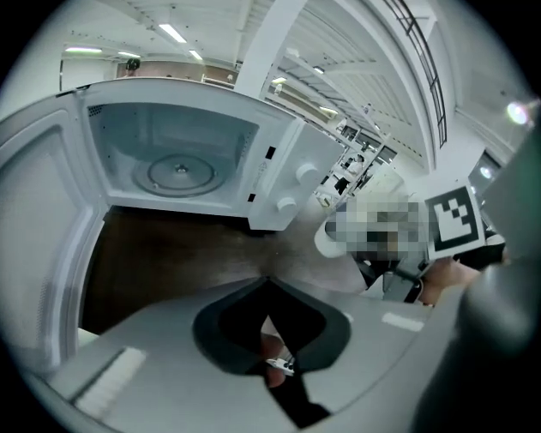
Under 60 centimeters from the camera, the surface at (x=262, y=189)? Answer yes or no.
Yes
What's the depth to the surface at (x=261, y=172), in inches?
8.6 inches
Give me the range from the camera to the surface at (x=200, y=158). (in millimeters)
341 millimeters
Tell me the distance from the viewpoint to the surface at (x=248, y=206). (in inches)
10.7 inches
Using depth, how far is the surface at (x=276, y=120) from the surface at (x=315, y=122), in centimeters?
136.9 centimeters
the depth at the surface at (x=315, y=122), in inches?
44.5 inches
